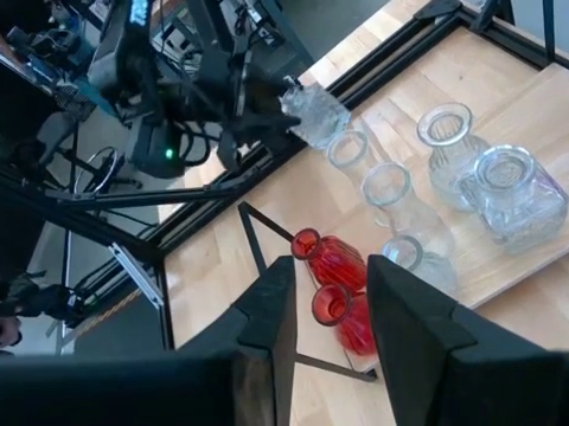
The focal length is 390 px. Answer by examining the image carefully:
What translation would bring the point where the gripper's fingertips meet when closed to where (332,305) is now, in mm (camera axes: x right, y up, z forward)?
(36, -73, 269)

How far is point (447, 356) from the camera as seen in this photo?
0.060 meters

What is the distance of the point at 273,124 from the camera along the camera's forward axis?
50.0cm

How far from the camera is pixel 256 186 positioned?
74.3 centimetres

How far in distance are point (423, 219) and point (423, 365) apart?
361mm

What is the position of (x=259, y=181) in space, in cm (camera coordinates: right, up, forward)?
(-4.9, 6.0, 74.1)

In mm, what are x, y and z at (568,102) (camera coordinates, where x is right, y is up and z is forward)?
(325, 127, 434)

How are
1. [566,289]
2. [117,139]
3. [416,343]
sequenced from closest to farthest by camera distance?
[416,343] < [566,289] < [117,139]

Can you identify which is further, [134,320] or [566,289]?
[134,320]

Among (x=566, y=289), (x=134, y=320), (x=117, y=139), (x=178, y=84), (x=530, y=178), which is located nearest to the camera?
(x=530, y=178)

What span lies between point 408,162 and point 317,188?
0.155 m

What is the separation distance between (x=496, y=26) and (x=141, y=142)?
1.799 feet

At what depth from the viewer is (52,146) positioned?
2650 mm

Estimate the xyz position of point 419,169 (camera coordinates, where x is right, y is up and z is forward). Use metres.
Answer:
(0.178, 0.057, 0.508)

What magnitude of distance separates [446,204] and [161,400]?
1.564ft

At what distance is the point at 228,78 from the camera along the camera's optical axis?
1.533 feet

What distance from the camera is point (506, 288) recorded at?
15.43 inches

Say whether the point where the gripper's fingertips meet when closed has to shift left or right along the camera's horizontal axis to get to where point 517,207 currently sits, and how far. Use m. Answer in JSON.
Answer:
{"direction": "right", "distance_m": 0.183}

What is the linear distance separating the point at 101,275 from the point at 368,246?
0.641 m

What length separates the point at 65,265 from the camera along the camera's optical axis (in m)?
2.556

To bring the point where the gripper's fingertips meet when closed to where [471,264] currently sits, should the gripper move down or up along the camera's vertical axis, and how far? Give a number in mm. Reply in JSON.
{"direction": "down", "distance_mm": 38}

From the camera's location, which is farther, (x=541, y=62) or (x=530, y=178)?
(x=541, y=62)

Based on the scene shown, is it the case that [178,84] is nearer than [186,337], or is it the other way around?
[178,84]

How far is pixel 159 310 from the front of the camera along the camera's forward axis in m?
0.730

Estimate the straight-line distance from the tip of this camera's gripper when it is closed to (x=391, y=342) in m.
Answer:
0.030

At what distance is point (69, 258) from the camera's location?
2.564 m

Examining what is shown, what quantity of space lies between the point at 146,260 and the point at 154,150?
384 millimetres
